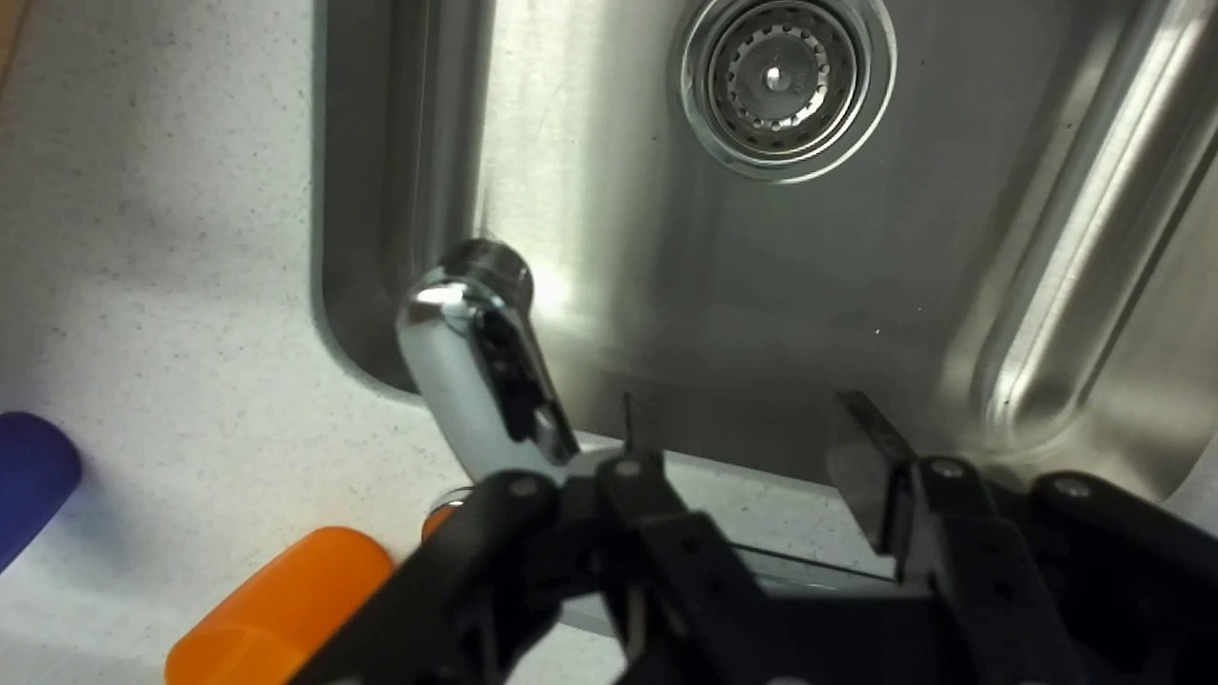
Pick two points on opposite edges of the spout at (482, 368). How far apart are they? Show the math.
Real size ≈ 2.6 cm
Opposite edges: (418, 388), (540, 351)
Size in pixels = √((540 − 418)² + (388 − 351)²) = 127 px
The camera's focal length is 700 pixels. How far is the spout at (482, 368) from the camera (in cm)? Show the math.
Distance from the camera = focal length × real size / size in pixels = 700 × 2.6 / 127 = 14.3 cm
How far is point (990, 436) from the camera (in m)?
0.41
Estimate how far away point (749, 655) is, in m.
0.07
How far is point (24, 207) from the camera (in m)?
0.30
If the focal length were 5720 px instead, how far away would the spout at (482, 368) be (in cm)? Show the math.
Distance from the camera = focal length × real size / size in pixels = 5720 × 2.6 / 127 = 117.1 cm
